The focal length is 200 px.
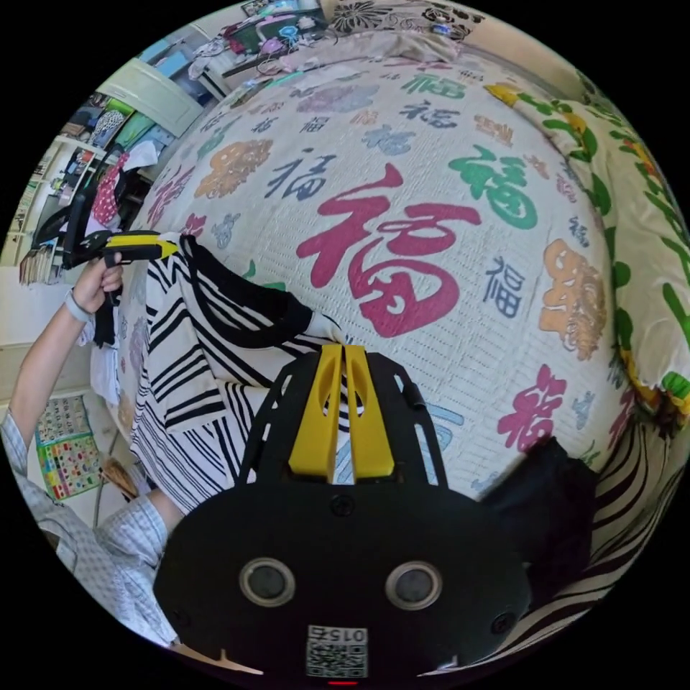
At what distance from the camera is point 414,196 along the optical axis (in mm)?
198

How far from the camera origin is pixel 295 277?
23.0 cm

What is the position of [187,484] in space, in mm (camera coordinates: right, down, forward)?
(-372, 305, 318)

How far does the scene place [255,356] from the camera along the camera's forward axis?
0.246 meters

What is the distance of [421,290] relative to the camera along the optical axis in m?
0.204

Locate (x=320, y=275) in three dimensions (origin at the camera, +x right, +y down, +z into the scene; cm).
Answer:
(-3.1, -8.9, 22.3)

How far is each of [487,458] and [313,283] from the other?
311 mm

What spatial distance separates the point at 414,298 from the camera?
206 millimetres

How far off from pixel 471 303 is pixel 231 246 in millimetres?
332

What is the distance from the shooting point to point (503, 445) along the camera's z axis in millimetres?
198

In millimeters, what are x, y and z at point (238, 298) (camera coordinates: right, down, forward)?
(-146, -73, 244)

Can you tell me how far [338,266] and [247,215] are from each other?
179 millimetres

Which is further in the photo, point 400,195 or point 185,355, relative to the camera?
point 185,355

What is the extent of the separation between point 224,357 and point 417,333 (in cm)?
25.6

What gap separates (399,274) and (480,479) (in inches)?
11.16

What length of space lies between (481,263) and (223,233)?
0.369 m

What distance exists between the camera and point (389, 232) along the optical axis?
20.6 cm

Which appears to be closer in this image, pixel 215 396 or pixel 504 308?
pixel 504 308

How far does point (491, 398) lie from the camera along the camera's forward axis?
0.648 ft

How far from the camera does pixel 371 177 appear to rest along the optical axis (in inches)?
8.13
